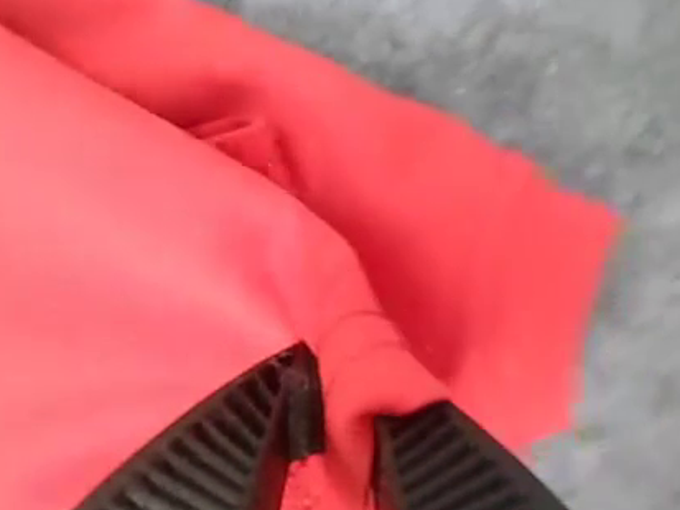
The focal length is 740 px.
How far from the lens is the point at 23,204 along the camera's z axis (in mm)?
152

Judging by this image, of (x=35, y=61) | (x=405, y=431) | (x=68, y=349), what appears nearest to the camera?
(x=405, y=431)

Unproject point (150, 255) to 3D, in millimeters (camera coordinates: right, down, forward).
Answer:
(-38, 0, 152)

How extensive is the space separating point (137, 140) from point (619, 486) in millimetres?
146

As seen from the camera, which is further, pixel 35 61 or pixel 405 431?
pixel 35 61

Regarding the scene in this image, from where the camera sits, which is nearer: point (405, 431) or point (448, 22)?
point (405, 431)

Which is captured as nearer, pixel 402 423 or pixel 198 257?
pixel 402 423

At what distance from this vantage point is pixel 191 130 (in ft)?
0.500

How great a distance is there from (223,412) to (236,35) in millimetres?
76

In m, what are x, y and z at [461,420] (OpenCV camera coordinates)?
(0.019, 0.025, 0.113)

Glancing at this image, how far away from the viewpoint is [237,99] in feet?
0.489

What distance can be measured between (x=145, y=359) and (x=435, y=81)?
8.7 centimetres

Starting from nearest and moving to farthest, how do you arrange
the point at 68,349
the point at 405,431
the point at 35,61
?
1. the point at 405,431
2. the point at 35,61
3. the point at 68,349

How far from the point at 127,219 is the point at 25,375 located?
1.81 inches

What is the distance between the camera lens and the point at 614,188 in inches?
6.50

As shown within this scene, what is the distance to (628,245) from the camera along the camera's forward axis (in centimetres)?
16.9

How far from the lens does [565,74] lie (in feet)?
0.516

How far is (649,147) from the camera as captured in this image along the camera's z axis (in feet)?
0.529

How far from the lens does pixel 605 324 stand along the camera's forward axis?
176 mm

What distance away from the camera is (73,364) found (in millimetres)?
166

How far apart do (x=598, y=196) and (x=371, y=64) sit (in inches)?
2.34

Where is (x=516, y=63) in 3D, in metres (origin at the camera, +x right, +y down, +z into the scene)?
(0.038, -0.041, 0.157)
